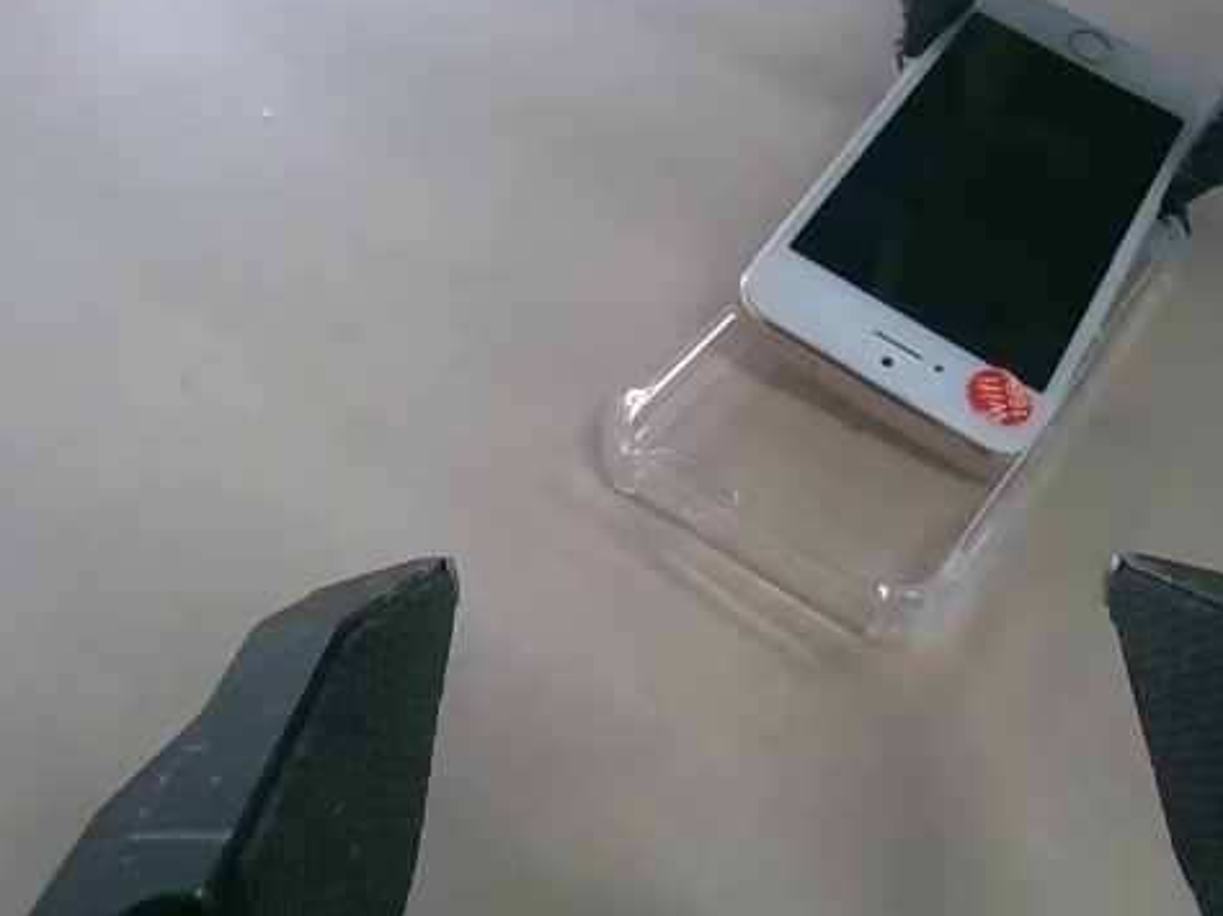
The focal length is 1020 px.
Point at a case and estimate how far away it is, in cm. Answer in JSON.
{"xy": [837, 512], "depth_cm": 15.3}
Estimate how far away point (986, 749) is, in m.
0.132
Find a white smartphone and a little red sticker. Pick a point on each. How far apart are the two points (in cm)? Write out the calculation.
White smartphone: at (950, 264), depth ≈ 16.9 cm
Little red sticker: at (997, 393), depth ≈ 15.5 cm
Offset in the image plane ≈ 2.4 cm
Depth offset = 16.9 - 15.5 = 1.4 cm
Total distance = √(offset in the image plane² + depth offset²) = √(2.4² + 1.4²) = 2.8 cm
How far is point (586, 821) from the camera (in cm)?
11.8
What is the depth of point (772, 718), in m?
0.132
